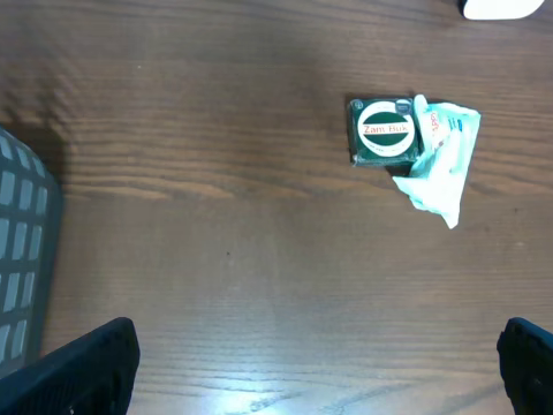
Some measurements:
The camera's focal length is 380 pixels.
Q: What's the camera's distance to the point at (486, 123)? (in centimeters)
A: About 38.0 cm
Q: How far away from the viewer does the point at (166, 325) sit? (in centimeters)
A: About 35.1 cm
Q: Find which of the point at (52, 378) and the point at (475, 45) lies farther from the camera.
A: The point at (475, 45)
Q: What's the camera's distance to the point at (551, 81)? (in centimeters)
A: About 38.8 cm
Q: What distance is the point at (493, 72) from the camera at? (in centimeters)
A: About 39.0 cm
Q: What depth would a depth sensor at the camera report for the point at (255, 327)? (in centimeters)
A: About 35.0 cm
